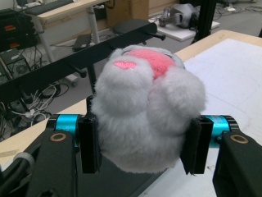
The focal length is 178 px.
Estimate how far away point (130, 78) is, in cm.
7.6
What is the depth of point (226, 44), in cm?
61.4
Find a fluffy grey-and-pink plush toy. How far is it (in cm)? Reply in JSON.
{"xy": [146, 106], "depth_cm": 7.9}
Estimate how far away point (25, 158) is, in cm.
6.5
